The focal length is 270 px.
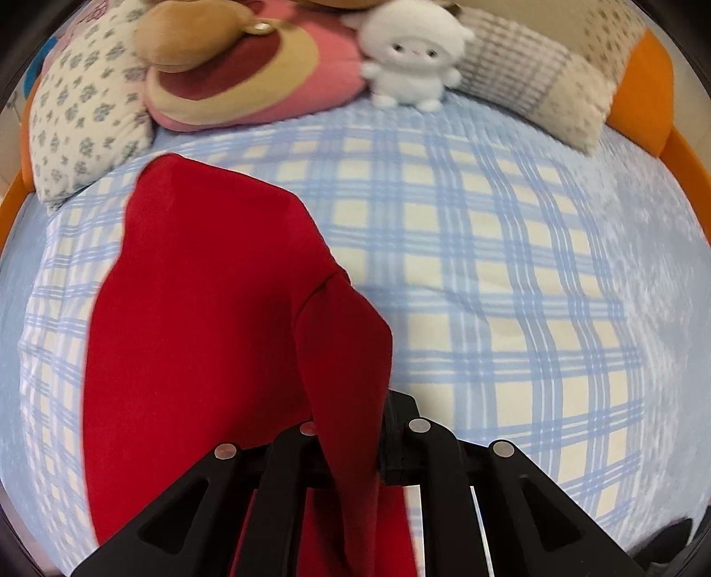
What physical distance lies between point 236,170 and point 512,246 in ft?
0.882

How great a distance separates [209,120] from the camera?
224 millimetres

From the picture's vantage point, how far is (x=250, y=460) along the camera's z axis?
0.071 m

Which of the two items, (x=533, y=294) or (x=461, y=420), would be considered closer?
(x=461, y=420)

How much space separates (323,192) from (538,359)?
0.216 metres

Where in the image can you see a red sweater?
(200,320)

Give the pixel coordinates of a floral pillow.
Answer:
[84, 111]

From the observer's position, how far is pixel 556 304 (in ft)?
0.592

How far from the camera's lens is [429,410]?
0.505ft

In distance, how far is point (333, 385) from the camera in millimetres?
81

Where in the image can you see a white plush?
(413, 58)

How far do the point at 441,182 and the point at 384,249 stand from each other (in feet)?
0.309

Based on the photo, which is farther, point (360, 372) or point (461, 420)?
point (461, 420)

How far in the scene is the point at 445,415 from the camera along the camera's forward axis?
0.498 feet

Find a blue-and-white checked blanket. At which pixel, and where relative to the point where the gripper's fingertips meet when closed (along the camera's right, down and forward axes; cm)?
(488,275), offset (9.8, -5.9, 5.9)

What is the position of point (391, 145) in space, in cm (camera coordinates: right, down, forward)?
(3.3, -16.3, 24.0)

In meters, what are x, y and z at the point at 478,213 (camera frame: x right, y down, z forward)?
(0.103, -0.081, 0.210)

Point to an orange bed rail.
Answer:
(644, 98)

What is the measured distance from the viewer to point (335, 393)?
0.080 metres

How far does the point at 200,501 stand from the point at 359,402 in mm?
57

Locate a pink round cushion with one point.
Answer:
(249, 80)

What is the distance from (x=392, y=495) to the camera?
12.0 centimetres

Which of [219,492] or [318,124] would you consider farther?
[318,124]
